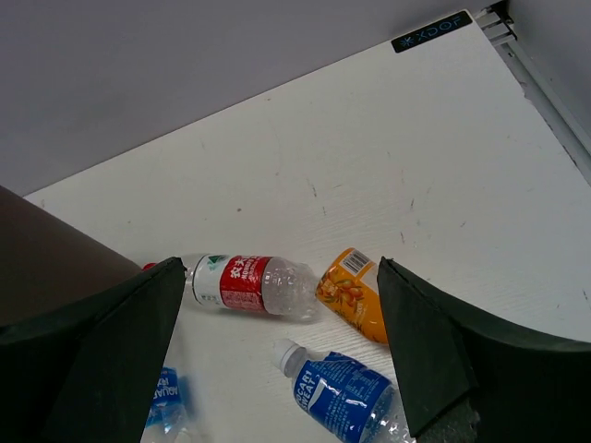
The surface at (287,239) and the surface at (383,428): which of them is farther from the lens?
the surface at (287,239)

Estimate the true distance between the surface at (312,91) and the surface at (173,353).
roughly 42.7 cm

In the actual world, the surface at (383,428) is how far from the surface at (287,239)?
roughly 23.7 cm

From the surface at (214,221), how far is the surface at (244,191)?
roughly 6.1 cm

